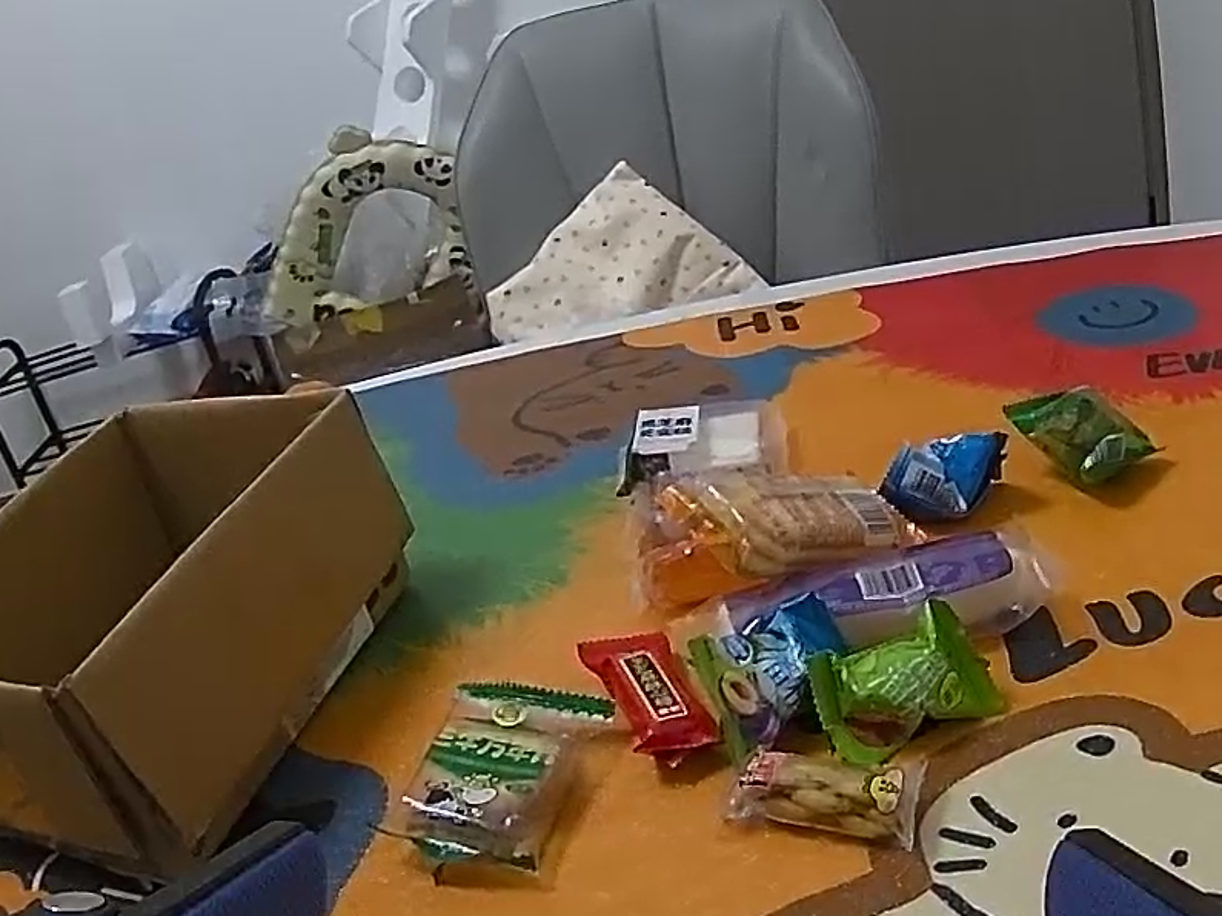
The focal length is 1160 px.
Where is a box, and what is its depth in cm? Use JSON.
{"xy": [99, 681], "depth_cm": 33.8}
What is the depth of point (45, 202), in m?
2.103
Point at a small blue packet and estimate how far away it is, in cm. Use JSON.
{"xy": [935, 480], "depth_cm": 45.9}
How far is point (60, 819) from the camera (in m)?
0.374
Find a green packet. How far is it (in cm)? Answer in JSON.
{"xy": [875, 695], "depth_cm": 36.0}
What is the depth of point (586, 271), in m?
1.200
